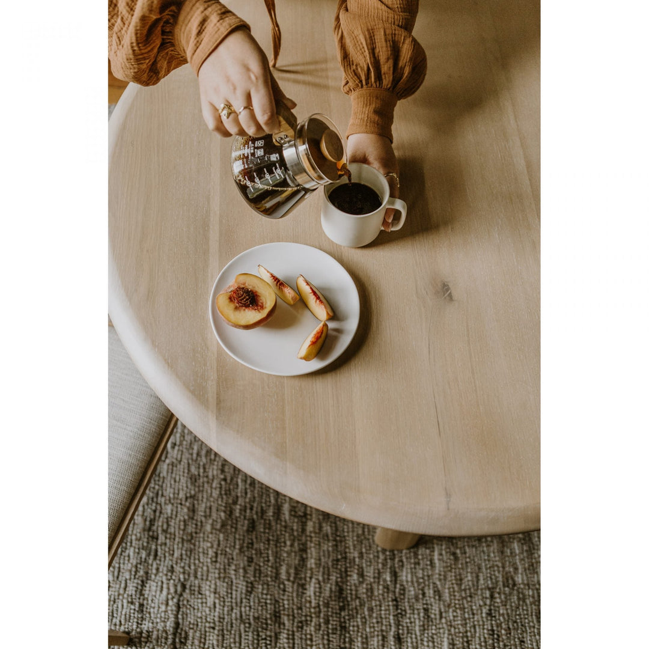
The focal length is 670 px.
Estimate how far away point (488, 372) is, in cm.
83.1
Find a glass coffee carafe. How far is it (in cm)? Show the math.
Position in the image: (286, 162)
Opposite edges: (238, 189), (339, 132)
Size in the image = √((339 - 238)² + (189 - 132)²) = 116 px
Real size ≈ 14.3 cm
Depth = focal length × real size / size in the image = 670 × 14.3 / 116 = 82.6 cm
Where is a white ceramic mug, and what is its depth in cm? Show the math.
Position in the image: (361, 222)
Opposite edges: (332, 241), (387, 180)
Size in the image = √((387 - 332)² + (241 - 180)²) = 82 px
Real size ≈ 10.3 cm
Depth = focal length × real size / size in the image = 670 × 10.3 / 82 = 84.2 cm
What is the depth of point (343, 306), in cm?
84.6
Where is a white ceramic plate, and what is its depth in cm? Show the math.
Position in the image: (286, 316)
Opposite edges: (226, 350), (347, 273)
Size in the image = √((347 - 226)² + (350 - 273)²) = 143 px
Real size ≈ 18.0 cm
Depth = focal length × real size / size in the image = 670 × 18.0 / 143 = 84.3 cm
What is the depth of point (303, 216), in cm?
90.7
